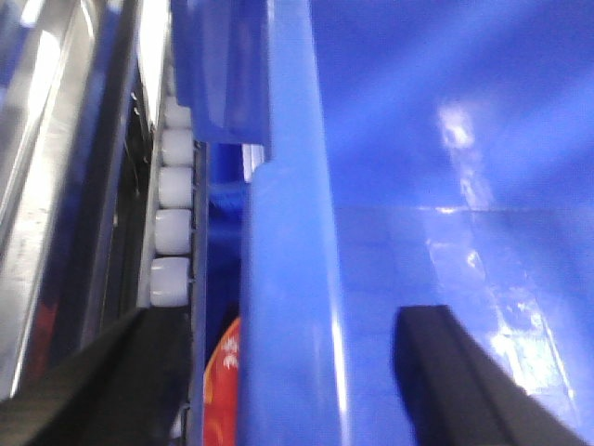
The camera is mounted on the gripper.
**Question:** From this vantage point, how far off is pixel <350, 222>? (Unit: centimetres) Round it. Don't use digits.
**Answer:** thirty-three centimetres

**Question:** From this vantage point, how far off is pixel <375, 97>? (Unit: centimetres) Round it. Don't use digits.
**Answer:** twenty-five centimetres

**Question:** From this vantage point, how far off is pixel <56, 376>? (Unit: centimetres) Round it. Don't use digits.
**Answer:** eight centimetres

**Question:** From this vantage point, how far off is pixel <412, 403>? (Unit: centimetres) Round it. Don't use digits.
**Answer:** nine centimetres

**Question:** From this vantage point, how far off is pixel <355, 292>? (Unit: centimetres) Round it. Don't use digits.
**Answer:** thirty centimetres

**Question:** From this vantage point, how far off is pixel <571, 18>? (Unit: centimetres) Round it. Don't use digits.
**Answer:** twenty-three centimetres

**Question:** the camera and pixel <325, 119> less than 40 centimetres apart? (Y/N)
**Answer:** Y

